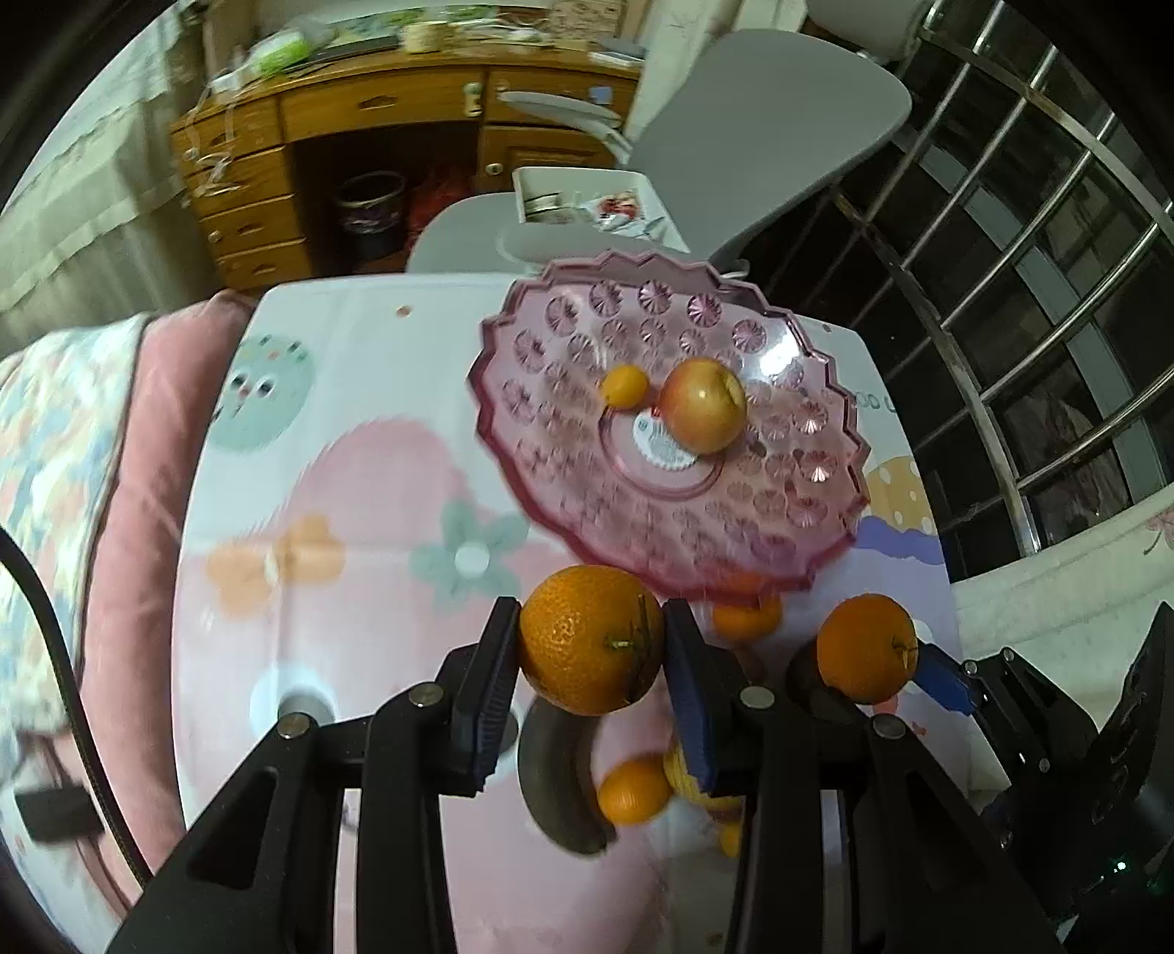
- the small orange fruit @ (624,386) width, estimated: 36 mm
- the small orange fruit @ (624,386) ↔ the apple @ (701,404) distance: 58 mm
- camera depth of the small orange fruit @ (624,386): 310 mm
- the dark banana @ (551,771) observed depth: 206 mm
